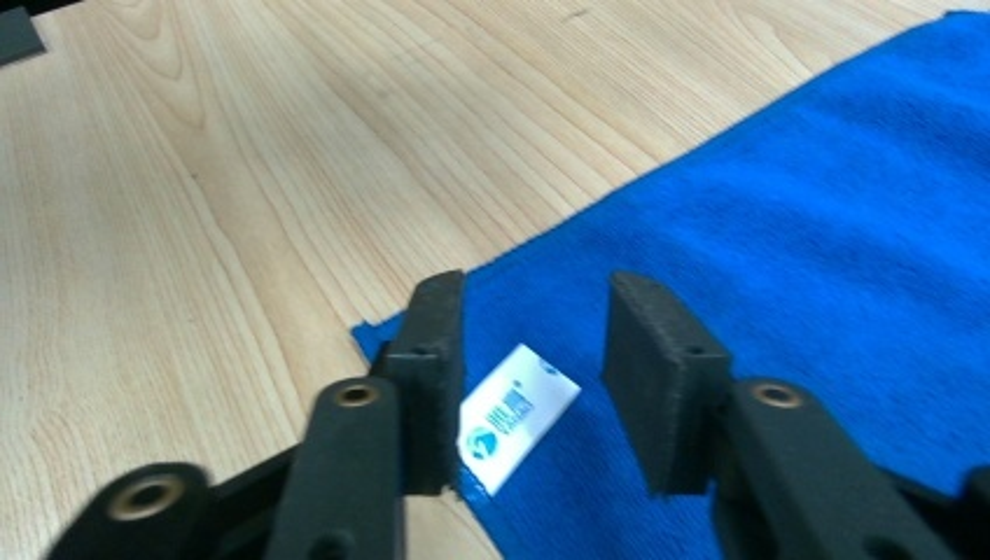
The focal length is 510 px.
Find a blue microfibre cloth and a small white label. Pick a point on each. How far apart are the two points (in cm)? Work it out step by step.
Blue microfibre cloth: at (809, 227), depth ≈ 16.3 cm
Small white label: at (517, 402), depth ≈ 13.5 cm
Offset in the image plane ≈ 10.8 cm
Depth offset = 16.3 - 13.5 = 2.8 cm
Total distance = √(offset in the image plane² + depth offset²) = √(10.8² + 2.8²) = 11.2 cm
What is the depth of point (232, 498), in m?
0.060
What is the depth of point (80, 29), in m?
0.251
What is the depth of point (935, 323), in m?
0.143
